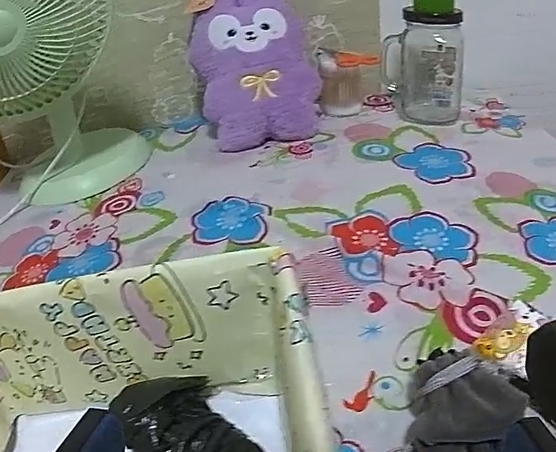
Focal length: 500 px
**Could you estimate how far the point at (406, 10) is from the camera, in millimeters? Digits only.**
537

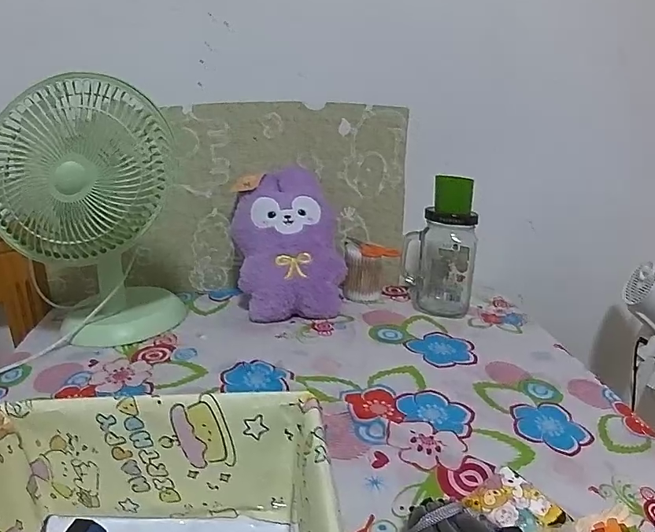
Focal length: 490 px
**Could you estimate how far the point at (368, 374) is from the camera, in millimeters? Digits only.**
488

